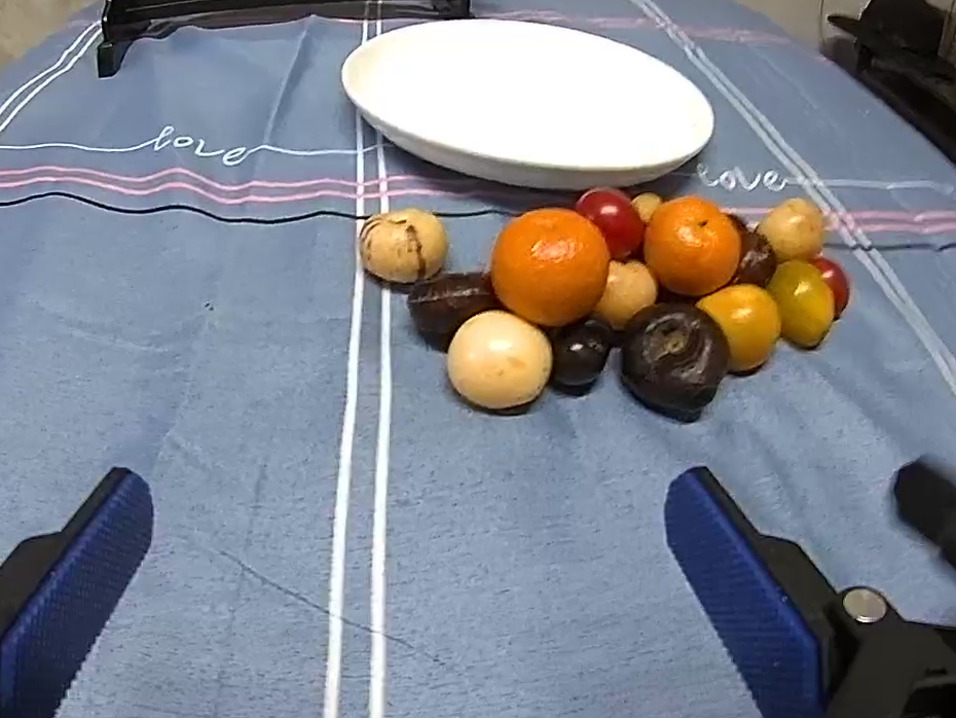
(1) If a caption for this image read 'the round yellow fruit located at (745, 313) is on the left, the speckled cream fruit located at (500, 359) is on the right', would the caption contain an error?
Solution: yes
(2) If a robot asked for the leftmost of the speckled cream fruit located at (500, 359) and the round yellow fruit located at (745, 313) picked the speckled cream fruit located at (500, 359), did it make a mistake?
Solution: no
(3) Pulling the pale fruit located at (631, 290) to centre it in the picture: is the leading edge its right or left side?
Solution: left
